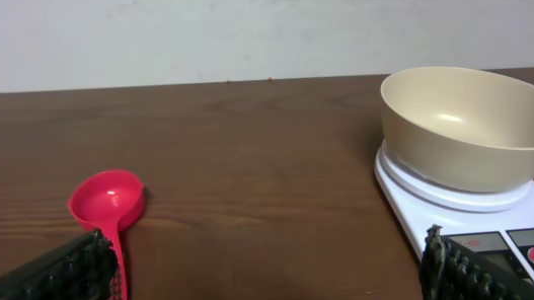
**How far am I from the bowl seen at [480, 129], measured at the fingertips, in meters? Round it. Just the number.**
0.37

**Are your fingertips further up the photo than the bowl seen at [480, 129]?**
no

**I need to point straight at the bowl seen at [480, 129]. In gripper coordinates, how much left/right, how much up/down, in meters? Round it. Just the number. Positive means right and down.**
[0.24, 0.08]

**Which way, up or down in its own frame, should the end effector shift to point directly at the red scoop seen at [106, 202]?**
down

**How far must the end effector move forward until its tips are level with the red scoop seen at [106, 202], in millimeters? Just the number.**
198

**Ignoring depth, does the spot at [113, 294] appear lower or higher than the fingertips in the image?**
lower

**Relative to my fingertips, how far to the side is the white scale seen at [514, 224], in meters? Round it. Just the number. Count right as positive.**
0.21

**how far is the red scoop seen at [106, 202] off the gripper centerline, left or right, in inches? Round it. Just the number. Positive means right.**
-7

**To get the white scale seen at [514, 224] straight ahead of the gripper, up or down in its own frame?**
down

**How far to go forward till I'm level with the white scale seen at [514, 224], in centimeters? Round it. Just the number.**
15

